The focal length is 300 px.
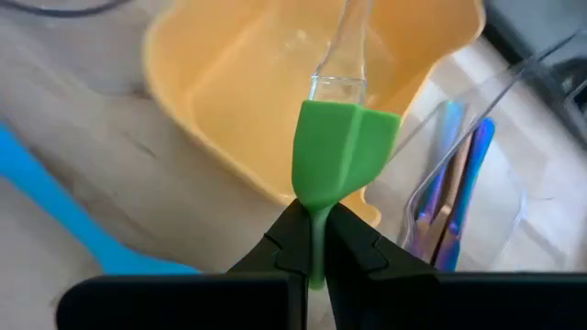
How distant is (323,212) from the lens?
0.091m

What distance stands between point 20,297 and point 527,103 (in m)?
0.481

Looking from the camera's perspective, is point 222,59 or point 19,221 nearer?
point 19,221

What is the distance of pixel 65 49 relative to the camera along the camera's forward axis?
0.607ft

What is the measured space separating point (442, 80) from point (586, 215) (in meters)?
0.254

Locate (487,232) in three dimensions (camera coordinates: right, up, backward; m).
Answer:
(0.195, -0.067, -0.295)

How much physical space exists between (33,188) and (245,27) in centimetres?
16.7

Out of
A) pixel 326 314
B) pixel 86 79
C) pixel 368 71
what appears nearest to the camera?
pixel 86 79

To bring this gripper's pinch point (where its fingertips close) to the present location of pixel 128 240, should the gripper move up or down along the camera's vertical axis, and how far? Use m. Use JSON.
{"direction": "down", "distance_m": 0.028}

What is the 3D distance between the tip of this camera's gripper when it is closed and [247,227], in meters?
0.113

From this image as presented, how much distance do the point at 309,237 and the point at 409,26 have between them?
235mm

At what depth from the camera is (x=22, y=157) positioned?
16.2 cm

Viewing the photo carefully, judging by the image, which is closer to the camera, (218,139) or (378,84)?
(218,139)

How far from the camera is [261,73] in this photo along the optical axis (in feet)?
0.744

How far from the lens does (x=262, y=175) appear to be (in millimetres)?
217

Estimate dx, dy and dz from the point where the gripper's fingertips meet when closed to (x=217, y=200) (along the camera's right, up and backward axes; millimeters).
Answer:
(-61, -6, -97)

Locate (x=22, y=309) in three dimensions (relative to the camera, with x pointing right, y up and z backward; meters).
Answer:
(-0.146, -0.079, -0.162)

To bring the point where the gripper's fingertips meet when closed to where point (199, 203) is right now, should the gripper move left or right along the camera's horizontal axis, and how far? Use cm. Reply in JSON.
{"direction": "left", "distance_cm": 7.2}

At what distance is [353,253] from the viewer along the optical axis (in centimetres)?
6.7

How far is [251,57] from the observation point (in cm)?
22.5

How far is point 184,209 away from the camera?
0.198 meters

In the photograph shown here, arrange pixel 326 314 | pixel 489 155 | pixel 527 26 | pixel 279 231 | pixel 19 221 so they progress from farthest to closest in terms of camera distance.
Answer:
1. pixel 527 26
2. pixel 489 155
3. pixel 326 314
4. pixel 19 221
5. pixel 279 231

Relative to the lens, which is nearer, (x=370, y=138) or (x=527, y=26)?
(x=370, y=138)

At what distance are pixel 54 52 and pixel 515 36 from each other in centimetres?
43.9

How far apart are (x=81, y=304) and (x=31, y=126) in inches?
7.50

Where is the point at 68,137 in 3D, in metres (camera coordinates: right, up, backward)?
(-0.135, 0.016, -0.179)

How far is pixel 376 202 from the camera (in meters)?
0.252
